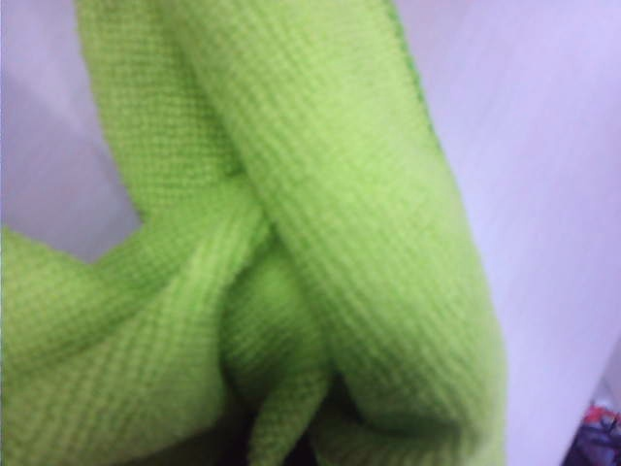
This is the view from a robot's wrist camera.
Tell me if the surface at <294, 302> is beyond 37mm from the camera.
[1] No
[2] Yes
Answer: [2] Yes
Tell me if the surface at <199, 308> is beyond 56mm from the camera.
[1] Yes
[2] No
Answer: [1] Yes
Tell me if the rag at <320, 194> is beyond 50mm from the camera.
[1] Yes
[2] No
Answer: [1] Yes
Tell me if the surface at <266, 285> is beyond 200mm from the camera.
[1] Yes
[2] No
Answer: [2] No
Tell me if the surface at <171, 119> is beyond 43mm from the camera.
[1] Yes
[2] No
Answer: [1] Yes
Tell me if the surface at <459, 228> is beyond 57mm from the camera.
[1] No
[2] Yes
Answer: [2] Yes
